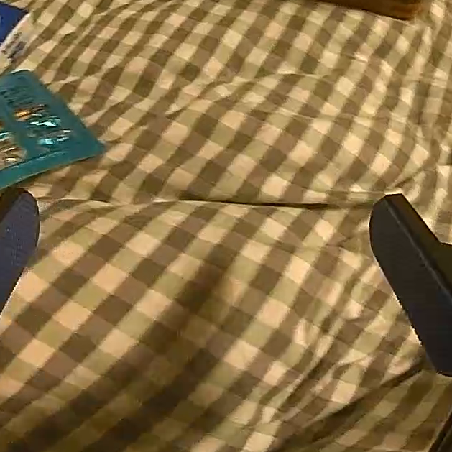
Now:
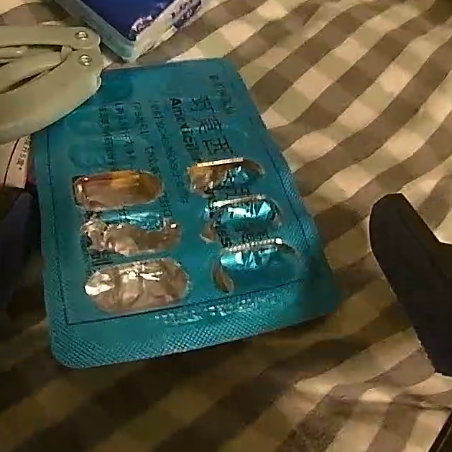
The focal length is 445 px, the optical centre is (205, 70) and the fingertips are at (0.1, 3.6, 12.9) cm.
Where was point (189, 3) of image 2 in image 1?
[12, 43]
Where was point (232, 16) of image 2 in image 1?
[44, 39]
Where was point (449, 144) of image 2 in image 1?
[165, 56]
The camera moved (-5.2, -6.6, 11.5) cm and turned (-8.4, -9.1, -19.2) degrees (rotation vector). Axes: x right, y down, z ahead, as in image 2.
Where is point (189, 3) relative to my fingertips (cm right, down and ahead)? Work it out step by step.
Same point in image 1: (12, 43)
Lens distortion: too large to triangulate
Depth ≈ 15.1 cm
Right of the camera = (x - centre x) × depth / focal length = (189 - 205) × 15.1 / 445 = -0.5 cm
Down from the camera = (y - centre y) × depth / focal length = (3 - 70) × 15.1 / 445 = -2.3 cm
From the fingertips = (right, down, depth) - fingertips = (-0.5, -2.3, 15.1) - (0.1, 3.6, 12.9) = (-0.6, -5.9, 2.2) cm
Between the fingers? no
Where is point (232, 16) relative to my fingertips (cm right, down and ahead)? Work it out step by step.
Same point in image 1: (44, 39)
Lens distortion: too large to triangulate
Depth ≈ 16.5 cm
Right of the camera = (x - centre x) × depth / focal length = (232 - 205) × 16.5 / 445 = 1.0 cm
Down from the camera = (y - centre y) × depth / focal length = (16 - 70) × 16.5 / 445 = -2.0 cm
From the fingertips = (right, down, depth) - fingertips = (1.0, -2.0, 16.5) - (0.1, 3.6, 12.9) = (0.9, -5.6, 3.6) cm
Between the fingers? no
